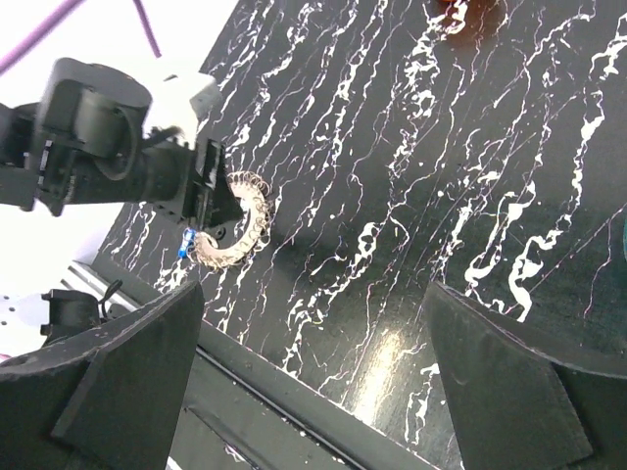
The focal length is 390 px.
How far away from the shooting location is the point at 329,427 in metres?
0.399

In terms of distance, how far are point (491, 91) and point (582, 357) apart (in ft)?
1.460

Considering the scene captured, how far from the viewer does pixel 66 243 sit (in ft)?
2.475

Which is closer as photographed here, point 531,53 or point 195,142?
point 195,142

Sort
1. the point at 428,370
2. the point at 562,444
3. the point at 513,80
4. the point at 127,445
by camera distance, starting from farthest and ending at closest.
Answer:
1. the point at 513,80
2. the point at 428,370
3. the point at 127,445
4. the point at 562,444

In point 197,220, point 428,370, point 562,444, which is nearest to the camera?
point 562,444

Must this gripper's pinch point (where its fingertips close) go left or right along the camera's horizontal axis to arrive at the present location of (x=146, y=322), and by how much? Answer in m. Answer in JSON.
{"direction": "left", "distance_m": 0.043}

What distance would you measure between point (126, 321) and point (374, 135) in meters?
0.454

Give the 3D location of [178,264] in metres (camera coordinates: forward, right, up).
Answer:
(0.606, -0.219, -0.041)

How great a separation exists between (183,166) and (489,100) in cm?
35.0

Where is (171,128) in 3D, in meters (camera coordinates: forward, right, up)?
(0.378, -0.144, 0.109)

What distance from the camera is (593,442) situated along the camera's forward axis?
0.061 metres

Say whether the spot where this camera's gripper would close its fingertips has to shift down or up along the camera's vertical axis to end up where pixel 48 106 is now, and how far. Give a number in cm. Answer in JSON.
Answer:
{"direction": "up", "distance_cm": 11.6}

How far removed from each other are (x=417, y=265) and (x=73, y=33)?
0.715m

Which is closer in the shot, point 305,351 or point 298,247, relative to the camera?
point 305,351

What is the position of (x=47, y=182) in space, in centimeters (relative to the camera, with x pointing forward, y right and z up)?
(30.4, -21.6, 4.5)

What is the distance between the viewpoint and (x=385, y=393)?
38.1 centimetres

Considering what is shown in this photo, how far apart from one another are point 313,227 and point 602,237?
30.6 centimetres

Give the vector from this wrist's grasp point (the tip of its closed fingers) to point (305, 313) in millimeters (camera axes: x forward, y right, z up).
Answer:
(310, -13, -70)

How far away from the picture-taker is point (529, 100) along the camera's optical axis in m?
0.418

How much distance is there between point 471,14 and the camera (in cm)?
50.0

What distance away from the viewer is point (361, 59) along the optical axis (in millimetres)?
570

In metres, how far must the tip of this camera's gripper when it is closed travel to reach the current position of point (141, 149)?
0.251

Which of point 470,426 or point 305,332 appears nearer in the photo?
point 470,426

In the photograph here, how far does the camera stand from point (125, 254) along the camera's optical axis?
689 mm

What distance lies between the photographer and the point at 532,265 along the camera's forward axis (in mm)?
356

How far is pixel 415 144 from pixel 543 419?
0.432m
